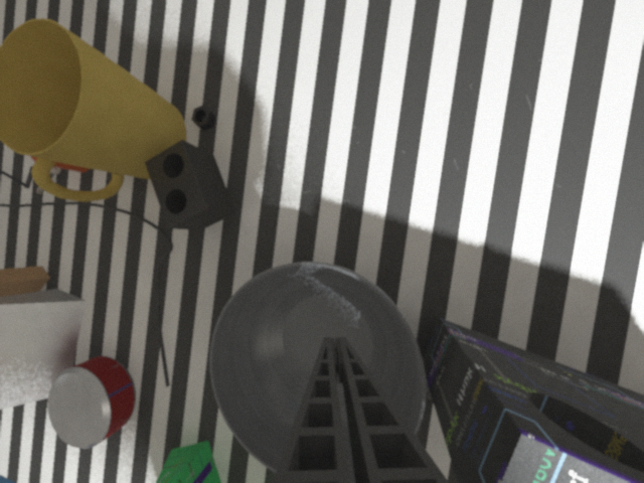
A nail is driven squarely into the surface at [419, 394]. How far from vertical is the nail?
83 degrees
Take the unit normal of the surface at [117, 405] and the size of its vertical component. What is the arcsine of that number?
0 degrees
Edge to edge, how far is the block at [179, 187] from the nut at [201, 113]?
2.8 cm
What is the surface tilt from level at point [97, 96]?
89 degrees
